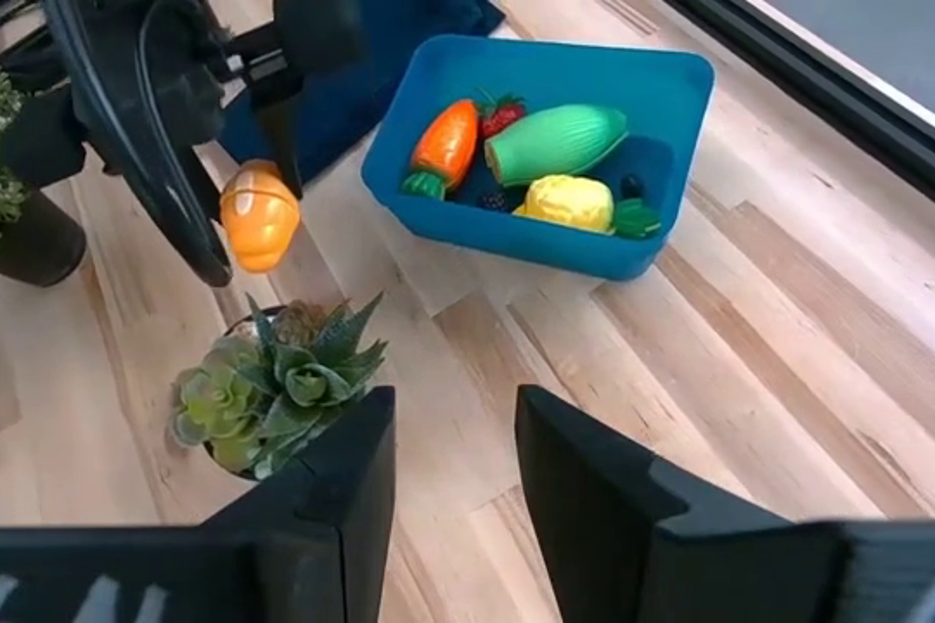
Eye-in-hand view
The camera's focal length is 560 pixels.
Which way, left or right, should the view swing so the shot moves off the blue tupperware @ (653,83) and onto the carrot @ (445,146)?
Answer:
Left
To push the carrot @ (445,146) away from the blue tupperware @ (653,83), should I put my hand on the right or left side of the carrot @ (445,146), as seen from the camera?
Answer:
Right
